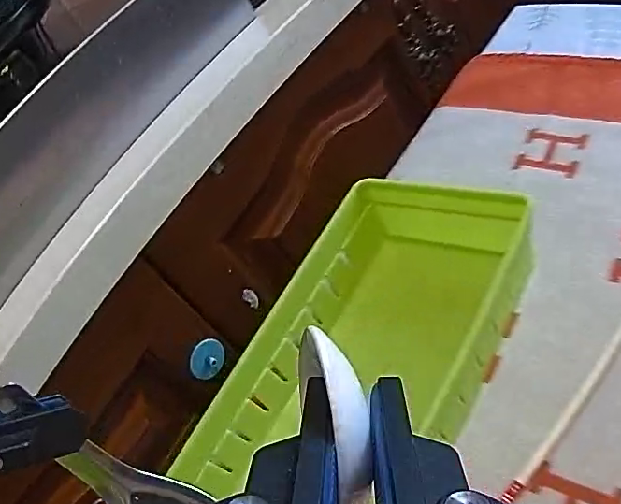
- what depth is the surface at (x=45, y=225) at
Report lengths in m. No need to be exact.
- Approx. 0.40 metres.
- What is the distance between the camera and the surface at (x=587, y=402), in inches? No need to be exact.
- Approx. 10 inches.
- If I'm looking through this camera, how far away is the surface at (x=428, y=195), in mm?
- Approx. 333 millimetres.
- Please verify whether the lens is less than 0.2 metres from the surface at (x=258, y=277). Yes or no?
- No.
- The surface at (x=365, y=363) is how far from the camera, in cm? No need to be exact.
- Approx. 33 centimetres.
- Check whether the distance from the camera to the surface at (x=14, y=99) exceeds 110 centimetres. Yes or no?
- No.
